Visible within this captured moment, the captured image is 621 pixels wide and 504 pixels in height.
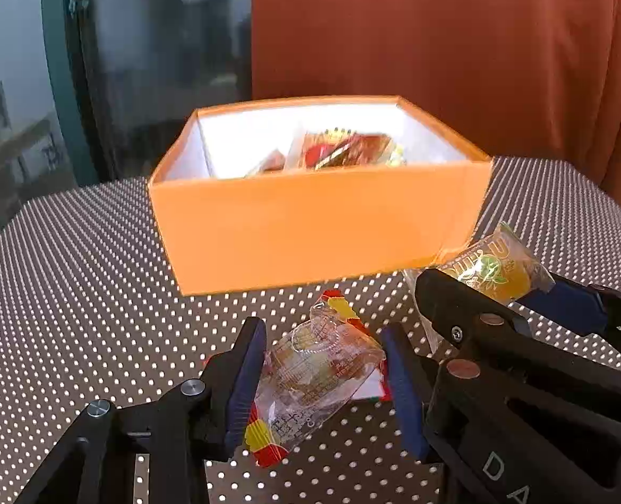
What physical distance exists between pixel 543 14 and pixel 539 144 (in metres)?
0.28

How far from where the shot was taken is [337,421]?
0.20 meters

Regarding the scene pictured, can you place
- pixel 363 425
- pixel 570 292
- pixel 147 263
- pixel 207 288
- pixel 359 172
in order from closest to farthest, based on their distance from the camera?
pixel 570 292 < pixel 363 425 < pixel 359 172 < pixel 207 288 < pixel 147 263

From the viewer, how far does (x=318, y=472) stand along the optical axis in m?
0.17

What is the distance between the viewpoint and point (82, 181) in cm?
61.1

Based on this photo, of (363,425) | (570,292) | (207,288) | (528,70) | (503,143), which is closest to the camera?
(570,292)

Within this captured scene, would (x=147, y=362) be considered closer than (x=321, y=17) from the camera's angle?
Yes

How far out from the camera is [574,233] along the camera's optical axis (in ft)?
1.18

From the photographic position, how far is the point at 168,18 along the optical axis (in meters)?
0.49

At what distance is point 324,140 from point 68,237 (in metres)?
0.39

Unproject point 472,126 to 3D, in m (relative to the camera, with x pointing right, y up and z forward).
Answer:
(0.293, 0.228, 0.509)

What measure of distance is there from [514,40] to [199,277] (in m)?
0.60

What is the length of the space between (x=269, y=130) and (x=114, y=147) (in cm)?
48.2

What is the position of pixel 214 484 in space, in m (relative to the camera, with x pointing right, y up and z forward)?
(-0.063, -0.151, 0.166)

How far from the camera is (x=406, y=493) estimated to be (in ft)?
0.52

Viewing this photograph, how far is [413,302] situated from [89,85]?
0.75 meters

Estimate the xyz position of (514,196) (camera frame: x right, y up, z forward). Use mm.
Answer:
(318, 85, 433)

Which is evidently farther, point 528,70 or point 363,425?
point 528,70

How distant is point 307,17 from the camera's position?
0.37 metres

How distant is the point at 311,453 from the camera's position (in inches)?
7.30

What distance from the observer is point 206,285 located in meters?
0.29

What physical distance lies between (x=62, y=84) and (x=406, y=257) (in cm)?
72.1

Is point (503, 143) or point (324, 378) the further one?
point (503, 143)
